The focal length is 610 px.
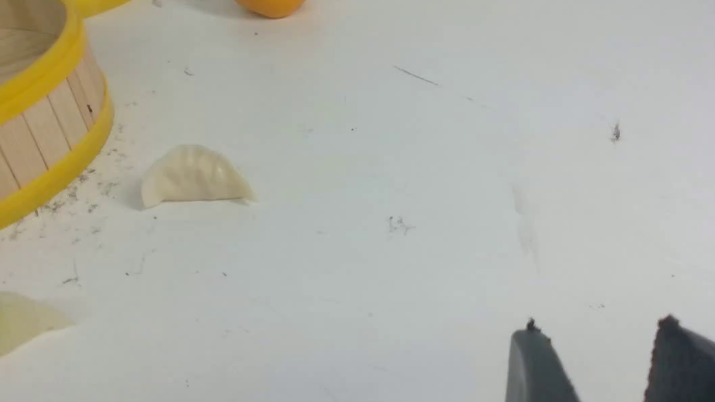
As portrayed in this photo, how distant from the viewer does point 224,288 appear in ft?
0.957

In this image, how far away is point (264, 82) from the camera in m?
0.439

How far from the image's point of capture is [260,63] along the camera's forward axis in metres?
0.460

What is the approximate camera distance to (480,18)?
496mm

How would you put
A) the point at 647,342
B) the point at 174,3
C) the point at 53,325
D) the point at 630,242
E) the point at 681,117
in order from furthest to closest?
the point at 174,3, the point at 681,117, the point at 630,242, the point at 53,325, the point at 647,342

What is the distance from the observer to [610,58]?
0.437 metres

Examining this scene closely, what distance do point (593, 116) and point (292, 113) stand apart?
19.0 cm

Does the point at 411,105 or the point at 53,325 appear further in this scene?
the point at 411,105

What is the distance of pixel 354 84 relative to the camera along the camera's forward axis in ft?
1.411

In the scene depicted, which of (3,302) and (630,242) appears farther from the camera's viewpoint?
(630,242)

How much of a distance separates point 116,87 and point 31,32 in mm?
71

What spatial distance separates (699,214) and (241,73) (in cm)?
30.9

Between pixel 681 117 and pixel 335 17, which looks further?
pixel 335 17

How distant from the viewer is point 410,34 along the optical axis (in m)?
0.482

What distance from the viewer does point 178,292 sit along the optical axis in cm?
29.2

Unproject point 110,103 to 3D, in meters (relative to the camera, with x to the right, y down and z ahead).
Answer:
(-0.164, -0.065, 0.411)

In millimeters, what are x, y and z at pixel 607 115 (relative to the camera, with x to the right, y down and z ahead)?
(155, -53, 384)

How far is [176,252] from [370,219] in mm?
101

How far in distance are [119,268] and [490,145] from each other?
0.218 meters

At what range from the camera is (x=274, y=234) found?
31.9cm

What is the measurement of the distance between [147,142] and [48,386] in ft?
0.577

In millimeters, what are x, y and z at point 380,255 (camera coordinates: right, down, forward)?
(11, 27, 303)

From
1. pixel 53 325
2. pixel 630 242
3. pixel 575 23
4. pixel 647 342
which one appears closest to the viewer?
pixel 647 342
